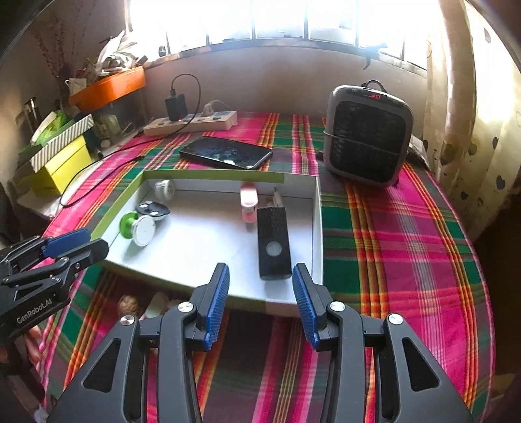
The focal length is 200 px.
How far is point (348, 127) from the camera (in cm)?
21.9
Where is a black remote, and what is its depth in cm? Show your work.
Position in the image: (272, 224)
Edges: (258, 244), (288, 242)
Size in pixels = √((288 - 258)² + (244 - 242)²) = 30 px
Real size ≈ 2.7 cm
Depth = focal length · real size / size in pixels = 200 · 2.7 / 30 = 18.0 cm
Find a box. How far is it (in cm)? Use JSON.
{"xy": [205, 231], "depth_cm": 21.6}
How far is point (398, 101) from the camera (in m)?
0.171
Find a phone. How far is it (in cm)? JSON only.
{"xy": [214, 152], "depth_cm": 32.4}
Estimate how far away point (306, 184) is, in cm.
22.9
